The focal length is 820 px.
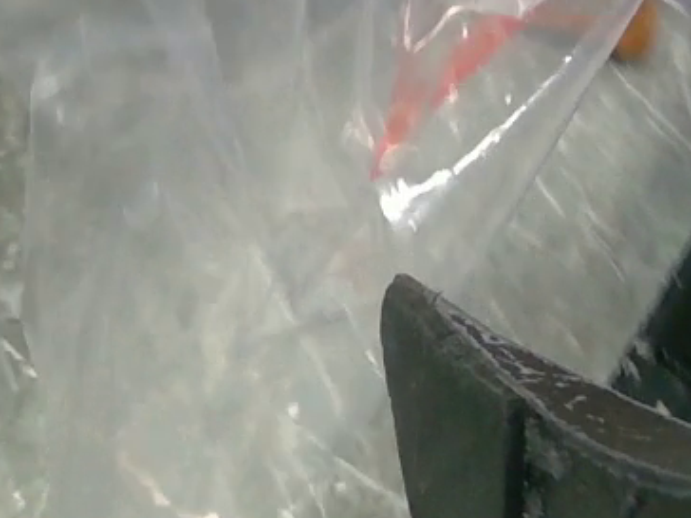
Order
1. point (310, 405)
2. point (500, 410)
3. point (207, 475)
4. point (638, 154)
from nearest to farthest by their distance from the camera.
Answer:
point (500, 410) < point (207, 475) < point (310, 405) < point (638, 154)

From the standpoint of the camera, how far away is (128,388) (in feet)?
1.427

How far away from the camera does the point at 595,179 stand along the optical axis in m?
0.613

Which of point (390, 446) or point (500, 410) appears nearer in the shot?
point (500, 410)

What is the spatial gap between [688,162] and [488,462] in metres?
0.610

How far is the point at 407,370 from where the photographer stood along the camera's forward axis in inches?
5.30

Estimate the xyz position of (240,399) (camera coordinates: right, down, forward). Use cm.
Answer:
(-5.9, 7.7, 45.4)

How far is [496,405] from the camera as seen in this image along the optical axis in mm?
93

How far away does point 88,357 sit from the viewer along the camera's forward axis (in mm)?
434

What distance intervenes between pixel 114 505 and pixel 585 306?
0.321 m

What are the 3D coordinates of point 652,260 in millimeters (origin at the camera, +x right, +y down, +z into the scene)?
(204, 0, 595)

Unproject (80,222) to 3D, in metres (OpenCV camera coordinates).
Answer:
(-0.156, -0.021, 0.466)

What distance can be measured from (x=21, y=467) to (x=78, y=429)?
3.4 centimetres

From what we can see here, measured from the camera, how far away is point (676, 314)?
0.573 meters

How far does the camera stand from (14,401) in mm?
411

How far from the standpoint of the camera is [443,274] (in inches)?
21.05

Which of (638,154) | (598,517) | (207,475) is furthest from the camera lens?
(638,154)

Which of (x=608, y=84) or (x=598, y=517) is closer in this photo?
(x=598, y=517)

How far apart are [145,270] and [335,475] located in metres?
0.154

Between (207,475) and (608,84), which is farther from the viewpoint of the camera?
(608,84)

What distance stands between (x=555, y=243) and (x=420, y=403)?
1.528 ft

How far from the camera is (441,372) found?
0.374ft

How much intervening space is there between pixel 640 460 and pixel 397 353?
0.068 metres
